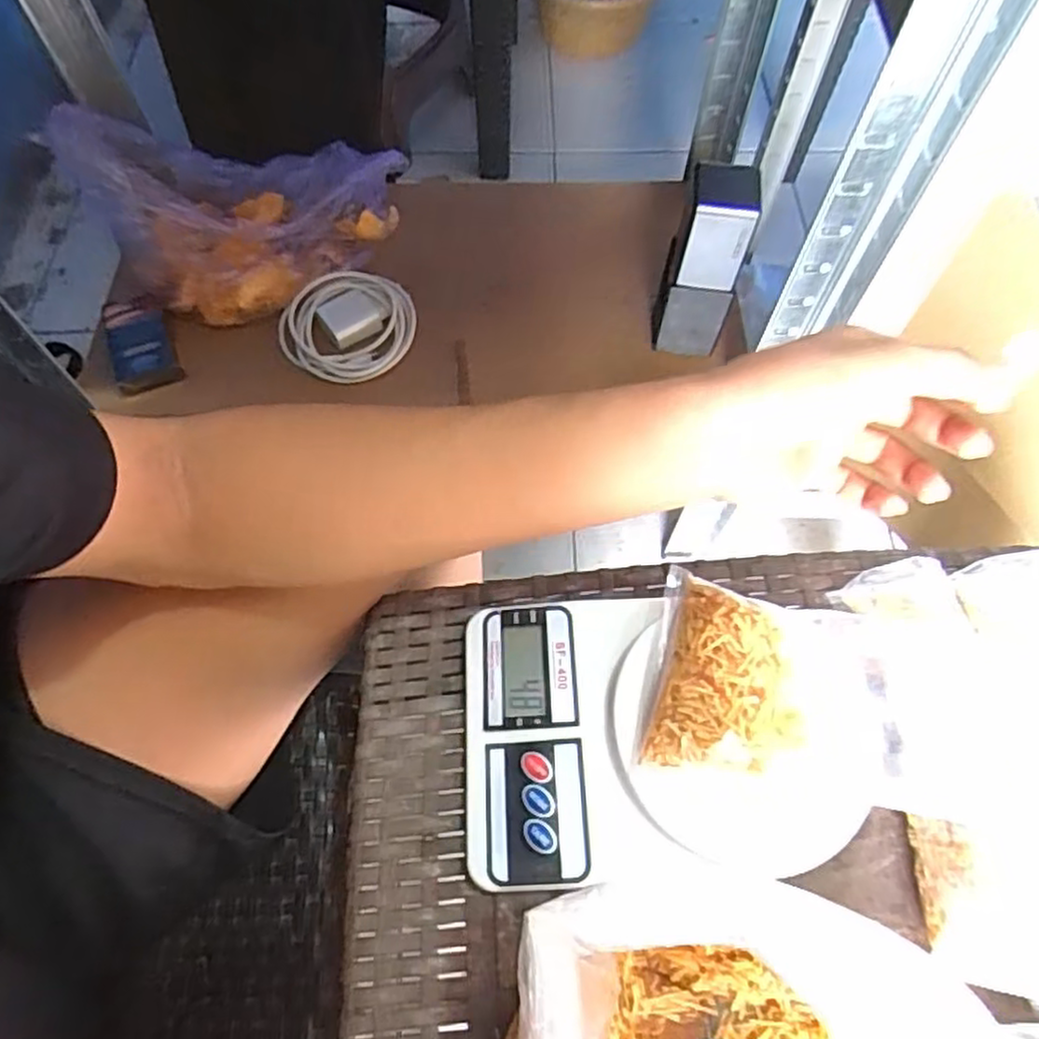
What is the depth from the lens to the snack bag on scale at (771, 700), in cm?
31.0
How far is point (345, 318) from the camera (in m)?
0.610
